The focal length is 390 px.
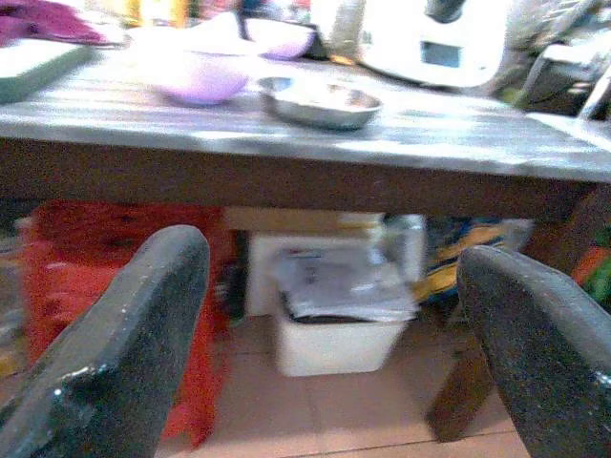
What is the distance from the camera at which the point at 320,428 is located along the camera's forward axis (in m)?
0.92

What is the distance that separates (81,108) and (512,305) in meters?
0.43

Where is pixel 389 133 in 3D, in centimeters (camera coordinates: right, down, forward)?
(10.0, -12.1, 47.9)

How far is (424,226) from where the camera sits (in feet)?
3.61

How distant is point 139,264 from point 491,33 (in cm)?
97.2

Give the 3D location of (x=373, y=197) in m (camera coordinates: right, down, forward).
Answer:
(0.082, -0.042, 0.495)

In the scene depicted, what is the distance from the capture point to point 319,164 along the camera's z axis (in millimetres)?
448

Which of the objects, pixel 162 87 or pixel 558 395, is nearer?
pixel 558 395

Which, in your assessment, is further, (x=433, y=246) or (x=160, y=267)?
(x=433, y=246)

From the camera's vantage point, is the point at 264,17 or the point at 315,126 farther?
the point at 264,17

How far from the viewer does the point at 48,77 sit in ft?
1.38

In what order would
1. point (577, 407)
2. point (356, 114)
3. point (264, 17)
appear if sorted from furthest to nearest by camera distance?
point (264, 17) > point (356, 114) > point (577, 407)

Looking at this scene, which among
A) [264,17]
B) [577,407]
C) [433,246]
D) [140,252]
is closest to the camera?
[577,407]

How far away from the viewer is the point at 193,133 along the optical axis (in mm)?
378

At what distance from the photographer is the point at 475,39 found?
828 mm

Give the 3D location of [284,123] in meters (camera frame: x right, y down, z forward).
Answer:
(-0.028, -0.123, 0.443)

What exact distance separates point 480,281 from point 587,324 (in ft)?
0.09

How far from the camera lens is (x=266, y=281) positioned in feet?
3.61

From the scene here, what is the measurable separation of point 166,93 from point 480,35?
698 mm

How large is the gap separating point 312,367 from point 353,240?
1.161ft

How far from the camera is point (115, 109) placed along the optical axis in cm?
40.3

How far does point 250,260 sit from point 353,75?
530 mm

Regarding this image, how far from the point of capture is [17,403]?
0.05 metres
